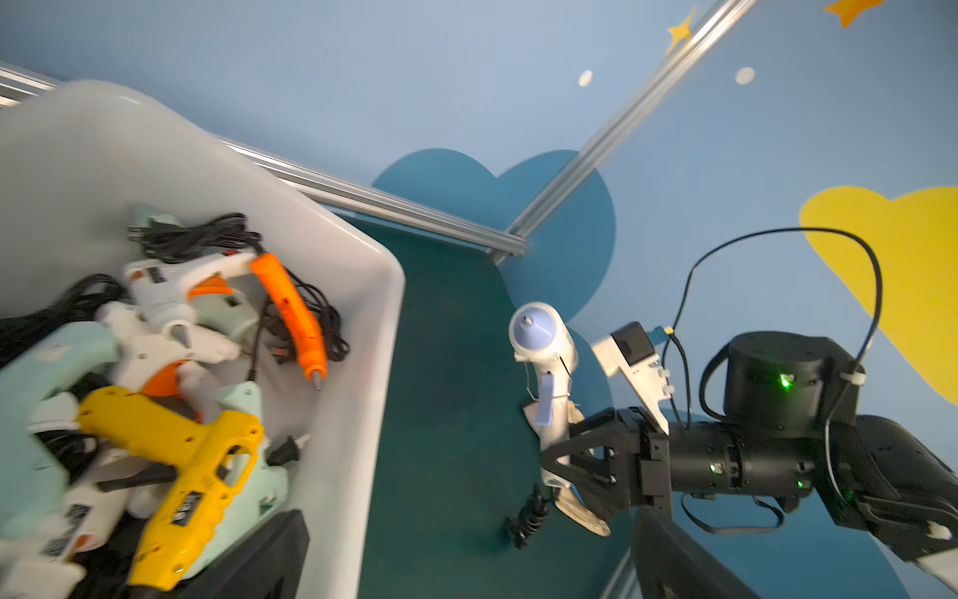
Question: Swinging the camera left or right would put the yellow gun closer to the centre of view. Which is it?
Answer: left

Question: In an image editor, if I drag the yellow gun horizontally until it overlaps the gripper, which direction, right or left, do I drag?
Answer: right

